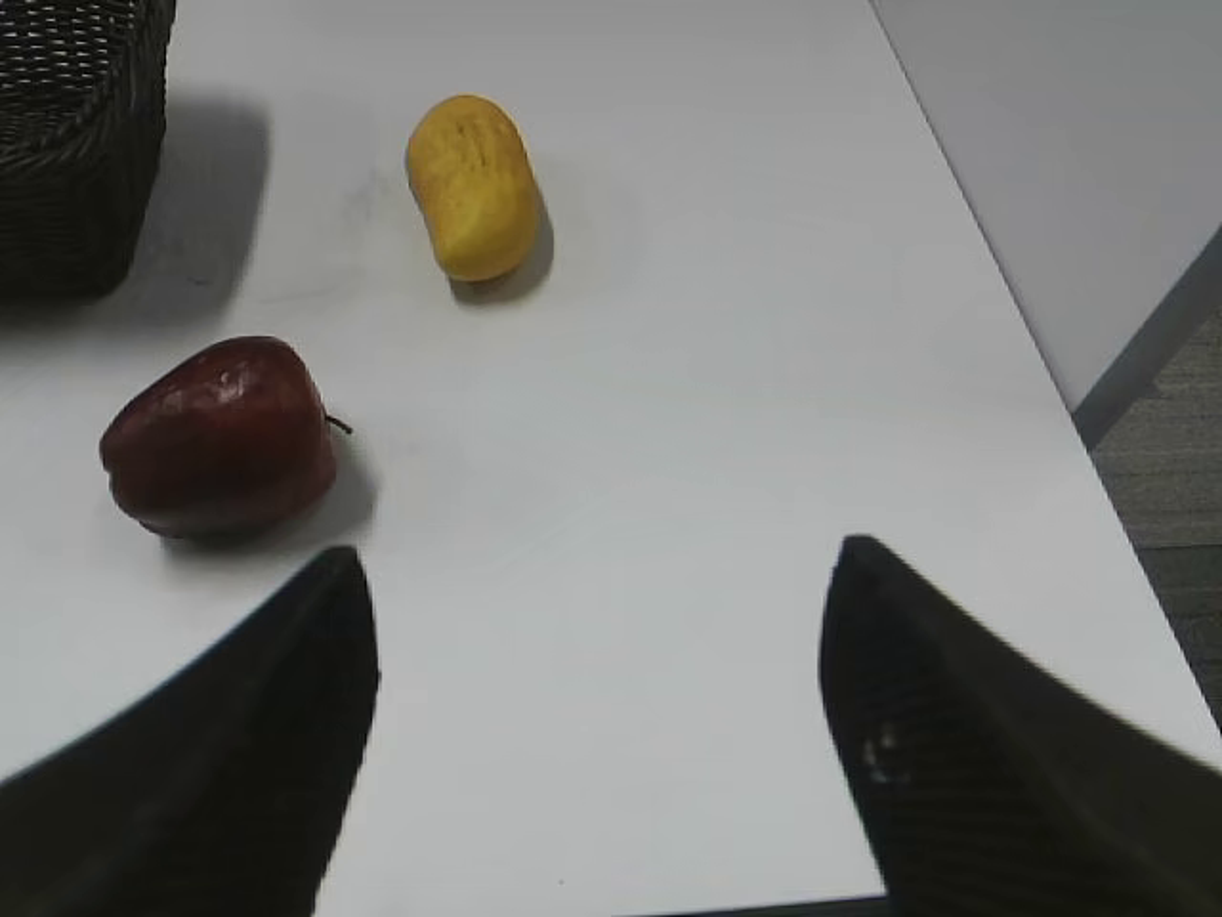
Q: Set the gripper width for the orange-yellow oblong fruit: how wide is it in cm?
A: 5.6 centimetres
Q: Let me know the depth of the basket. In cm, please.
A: 37.3 centimetres
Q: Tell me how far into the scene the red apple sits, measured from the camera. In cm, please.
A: 33.6 centimetres
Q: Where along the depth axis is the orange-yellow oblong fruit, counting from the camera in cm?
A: 44.3 centimetres
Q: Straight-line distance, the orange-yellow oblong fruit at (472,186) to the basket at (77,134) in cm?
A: 16.1 centimetres
